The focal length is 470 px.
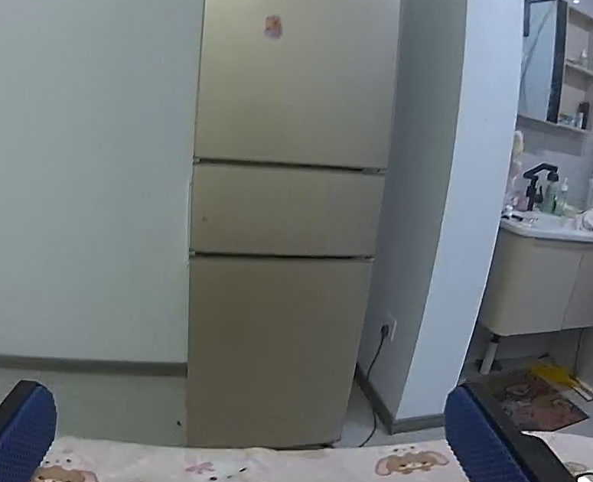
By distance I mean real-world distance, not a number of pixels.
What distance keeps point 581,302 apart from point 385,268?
2.959ft

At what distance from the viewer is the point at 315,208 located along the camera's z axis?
1272 mm

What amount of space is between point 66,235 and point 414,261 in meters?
1.292

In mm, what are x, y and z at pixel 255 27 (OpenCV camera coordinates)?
(-94, -537, 1090)

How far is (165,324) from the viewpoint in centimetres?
183.2

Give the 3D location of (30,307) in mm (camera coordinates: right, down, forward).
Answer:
(-1067, 268, 1668)

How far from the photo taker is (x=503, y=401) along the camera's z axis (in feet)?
6.397

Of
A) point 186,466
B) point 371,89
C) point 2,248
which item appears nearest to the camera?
point 186,466

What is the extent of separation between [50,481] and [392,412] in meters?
1.520

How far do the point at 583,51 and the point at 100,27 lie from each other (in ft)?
7.186

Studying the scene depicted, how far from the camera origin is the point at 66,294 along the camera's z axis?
66.64 inches

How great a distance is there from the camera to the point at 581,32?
186.6cm

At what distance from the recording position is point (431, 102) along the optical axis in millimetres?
1527

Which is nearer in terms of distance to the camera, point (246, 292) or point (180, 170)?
point (246, 292)

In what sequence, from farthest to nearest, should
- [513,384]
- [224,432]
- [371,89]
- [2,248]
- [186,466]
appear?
[513,384]
[2,248]
[224,432]
[371,89]
[186,466]

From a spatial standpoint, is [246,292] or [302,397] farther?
[302,397]

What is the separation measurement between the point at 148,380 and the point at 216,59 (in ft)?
4.322

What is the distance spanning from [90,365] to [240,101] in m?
1.320

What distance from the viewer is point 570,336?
2239 millimetres

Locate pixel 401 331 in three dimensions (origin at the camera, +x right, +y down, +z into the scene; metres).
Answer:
(0.393, 0.334, 1.698)

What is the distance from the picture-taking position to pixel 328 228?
1.297 metres

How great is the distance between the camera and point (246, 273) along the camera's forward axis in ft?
4.179

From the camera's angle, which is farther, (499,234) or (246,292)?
(499,234)
